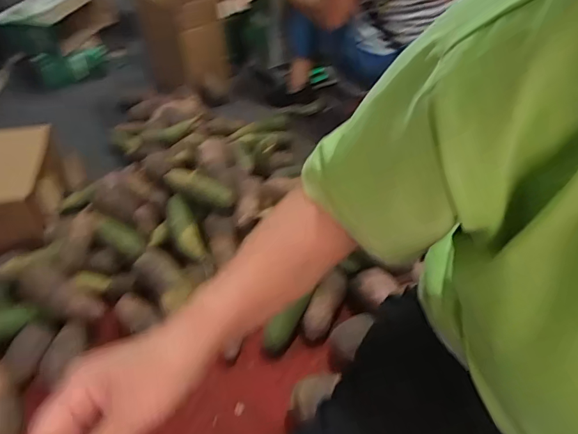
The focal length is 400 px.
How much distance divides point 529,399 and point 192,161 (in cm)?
93.1

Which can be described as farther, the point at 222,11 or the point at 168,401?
the point at 222,11

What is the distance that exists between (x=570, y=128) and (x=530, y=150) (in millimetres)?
17

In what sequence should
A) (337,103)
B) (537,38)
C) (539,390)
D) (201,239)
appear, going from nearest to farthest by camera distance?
(537,38), (539,390), (201,239), (337,103)

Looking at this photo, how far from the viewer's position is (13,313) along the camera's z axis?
28.90 inches

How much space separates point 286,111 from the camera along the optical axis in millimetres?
1403

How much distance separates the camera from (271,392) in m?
0.720

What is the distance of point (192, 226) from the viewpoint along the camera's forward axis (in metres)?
0.840

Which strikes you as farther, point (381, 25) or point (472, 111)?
point (381, 25)

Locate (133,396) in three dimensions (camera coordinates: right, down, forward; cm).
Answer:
(-10.2, 11.7, 25.1)

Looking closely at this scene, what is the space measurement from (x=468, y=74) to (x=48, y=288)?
925 mm

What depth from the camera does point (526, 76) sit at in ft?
0.606

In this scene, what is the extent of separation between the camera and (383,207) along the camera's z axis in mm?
279

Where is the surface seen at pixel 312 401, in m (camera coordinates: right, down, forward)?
(0.035, 0.287, 0.626)

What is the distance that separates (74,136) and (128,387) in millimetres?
1558

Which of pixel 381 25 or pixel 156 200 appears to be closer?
pixel 156 200

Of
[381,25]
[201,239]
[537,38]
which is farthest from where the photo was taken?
[381,25]

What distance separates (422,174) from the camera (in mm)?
245

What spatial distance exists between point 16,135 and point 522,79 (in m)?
1.237

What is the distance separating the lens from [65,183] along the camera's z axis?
1.176 metres

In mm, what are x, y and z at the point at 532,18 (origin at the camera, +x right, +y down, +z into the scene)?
(102, -84, 178)

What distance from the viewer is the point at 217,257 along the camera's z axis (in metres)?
0.816

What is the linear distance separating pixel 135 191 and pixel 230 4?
101.4cm
